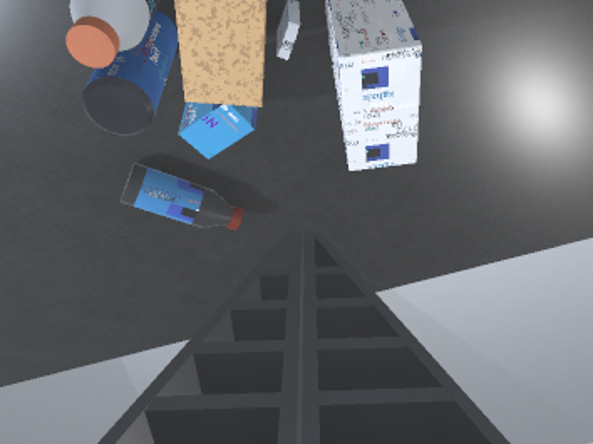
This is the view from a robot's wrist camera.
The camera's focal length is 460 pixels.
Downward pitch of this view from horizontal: 42 degrees
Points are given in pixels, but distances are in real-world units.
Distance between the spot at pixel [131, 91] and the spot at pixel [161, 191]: 21.6 centimetres
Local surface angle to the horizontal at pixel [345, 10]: 90 degrees
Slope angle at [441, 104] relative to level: 0 degrees
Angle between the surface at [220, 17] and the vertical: 90 degrees
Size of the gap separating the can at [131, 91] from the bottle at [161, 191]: 13.3 centimetres
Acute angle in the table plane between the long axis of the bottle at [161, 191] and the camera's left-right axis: 29 degrees
